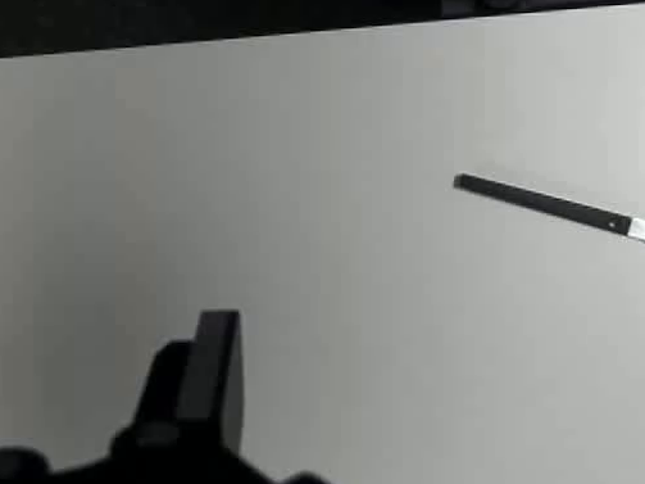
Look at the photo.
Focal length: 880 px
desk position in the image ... column 321, row 204
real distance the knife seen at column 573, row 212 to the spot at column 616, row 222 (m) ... 0.027
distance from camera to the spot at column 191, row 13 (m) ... 1.381
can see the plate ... False
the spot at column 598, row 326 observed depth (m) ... 0.586
